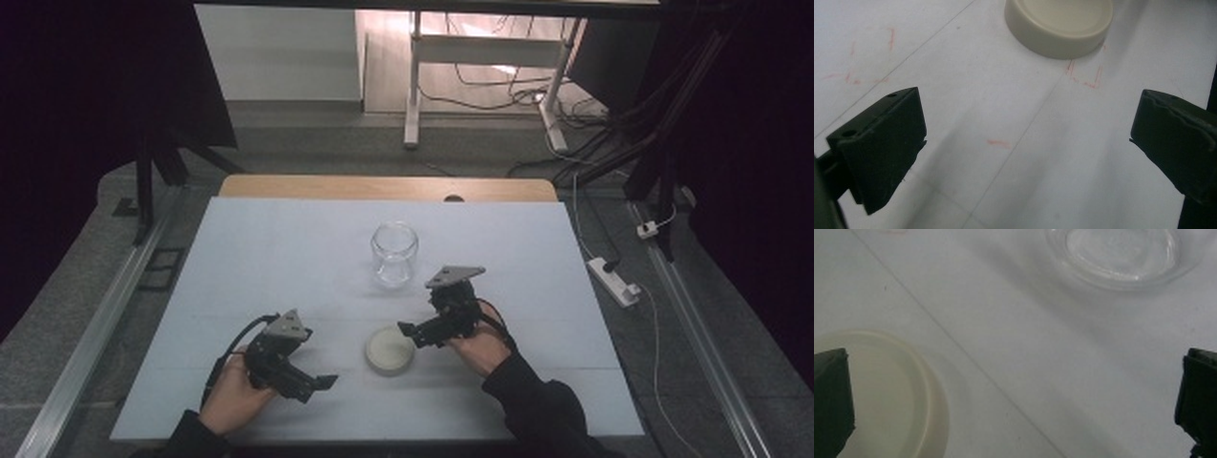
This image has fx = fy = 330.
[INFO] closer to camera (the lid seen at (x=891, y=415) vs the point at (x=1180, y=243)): The lid seen at (x=891, y=415)
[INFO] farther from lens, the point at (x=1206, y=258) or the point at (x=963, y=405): The point at (x=1206, y=258)
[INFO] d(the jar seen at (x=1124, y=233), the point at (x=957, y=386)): 13.3 cm
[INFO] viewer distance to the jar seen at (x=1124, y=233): 19.8 cm
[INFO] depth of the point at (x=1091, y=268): 18.4 cm
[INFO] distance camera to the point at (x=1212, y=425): 8.3 cm
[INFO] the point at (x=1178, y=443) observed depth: 13.6 cm
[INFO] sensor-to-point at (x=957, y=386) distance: 14.8 cm
